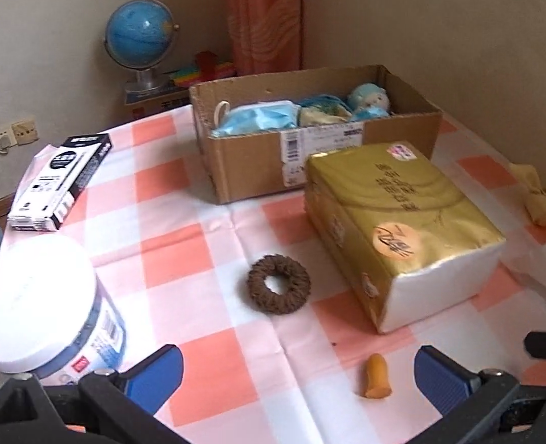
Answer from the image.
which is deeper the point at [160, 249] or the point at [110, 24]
the point at [110, 24]
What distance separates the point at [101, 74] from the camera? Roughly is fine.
approx. 1106 mm
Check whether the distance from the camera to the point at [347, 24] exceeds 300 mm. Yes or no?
yes
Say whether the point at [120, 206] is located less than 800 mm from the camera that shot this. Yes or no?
yes
